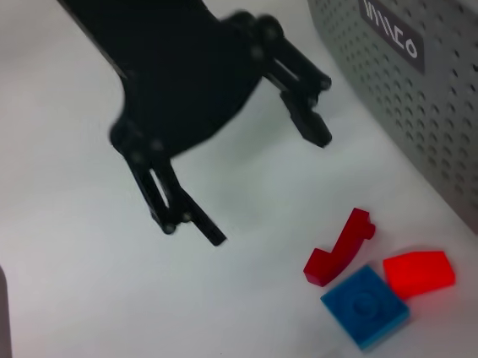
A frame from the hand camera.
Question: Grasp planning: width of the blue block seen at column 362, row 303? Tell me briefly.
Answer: Close to 31 mm.

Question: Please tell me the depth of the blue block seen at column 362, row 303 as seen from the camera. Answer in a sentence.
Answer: The depth is 264 mm.

